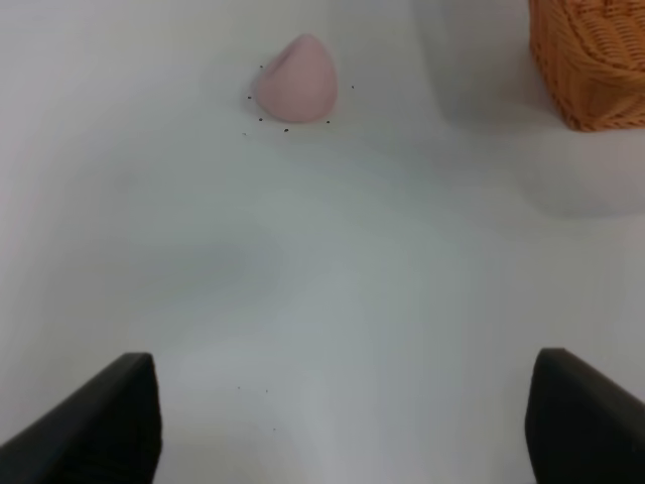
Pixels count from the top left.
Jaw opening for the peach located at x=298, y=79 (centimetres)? 6.5 cm
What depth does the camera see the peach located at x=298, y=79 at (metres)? 0.454 m
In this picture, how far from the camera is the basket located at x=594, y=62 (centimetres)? 38.6 cm
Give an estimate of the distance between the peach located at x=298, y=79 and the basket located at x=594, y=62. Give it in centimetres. 19.9 cm
